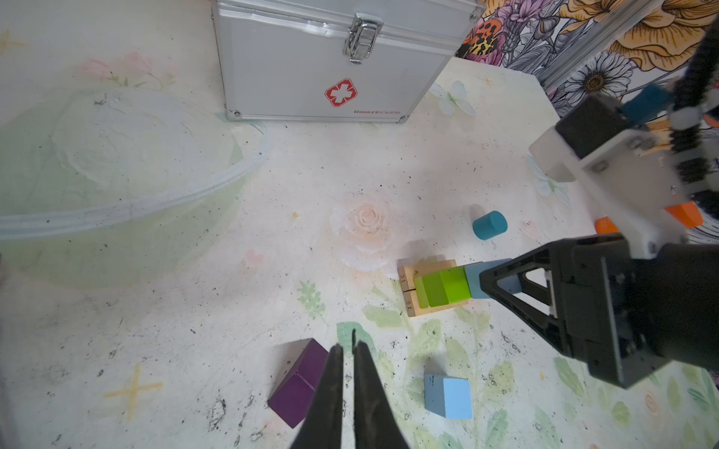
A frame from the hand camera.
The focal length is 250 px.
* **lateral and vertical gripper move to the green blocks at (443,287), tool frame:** Right 9 cm, then down 7 cm.
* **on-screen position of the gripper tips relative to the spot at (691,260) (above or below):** Below.
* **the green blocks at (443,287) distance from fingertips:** 17 cm.
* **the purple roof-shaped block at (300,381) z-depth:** 19 cm.
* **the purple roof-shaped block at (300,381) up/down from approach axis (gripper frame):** Down 11 cm.
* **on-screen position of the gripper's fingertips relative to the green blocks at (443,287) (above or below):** Below.
